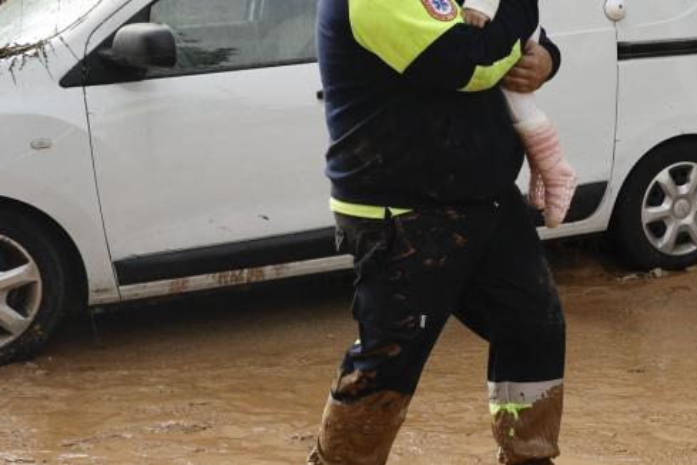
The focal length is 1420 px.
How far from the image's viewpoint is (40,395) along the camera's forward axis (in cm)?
520

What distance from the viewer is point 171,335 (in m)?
5.97

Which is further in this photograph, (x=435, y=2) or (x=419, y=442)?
(x=419, y=442)

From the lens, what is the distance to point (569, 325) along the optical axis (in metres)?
5.94

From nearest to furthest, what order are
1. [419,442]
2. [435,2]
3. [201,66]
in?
1. [435,2]
2. [419,442]
3. [201,66]

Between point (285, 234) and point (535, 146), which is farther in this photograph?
point (285, 234)

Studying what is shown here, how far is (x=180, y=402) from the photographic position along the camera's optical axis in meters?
5.08

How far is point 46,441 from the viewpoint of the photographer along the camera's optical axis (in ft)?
15.4

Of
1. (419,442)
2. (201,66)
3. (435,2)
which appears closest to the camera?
(435,2)

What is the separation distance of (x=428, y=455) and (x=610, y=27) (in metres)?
2.63

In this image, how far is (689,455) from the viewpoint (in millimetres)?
4438

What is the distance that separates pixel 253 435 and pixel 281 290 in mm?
1928

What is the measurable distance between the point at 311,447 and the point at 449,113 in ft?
5.27

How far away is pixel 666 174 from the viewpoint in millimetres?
6639

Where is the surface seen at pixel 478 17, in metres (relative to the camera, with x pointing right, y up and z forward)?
(0.30, 0.50, 3.28)

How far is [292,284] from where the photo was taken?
22.0 feet

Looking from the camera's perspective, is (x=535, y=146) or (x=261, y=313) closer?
(x=535, y=146)

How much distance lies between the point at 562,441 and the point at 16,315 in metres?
2.16

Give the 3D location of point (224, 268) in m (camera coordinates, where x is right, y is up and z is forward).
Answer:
(-0.49, -0.14, 5.77)

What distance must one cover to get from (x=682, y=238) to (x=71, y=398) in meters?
3.08

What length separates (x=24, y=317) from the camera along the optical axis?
5494 mm

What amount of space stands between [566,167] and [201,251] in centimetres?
235

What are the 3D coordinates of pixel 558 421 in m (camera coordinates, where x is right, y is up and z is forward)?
(0.54, -0.48, 3.64)
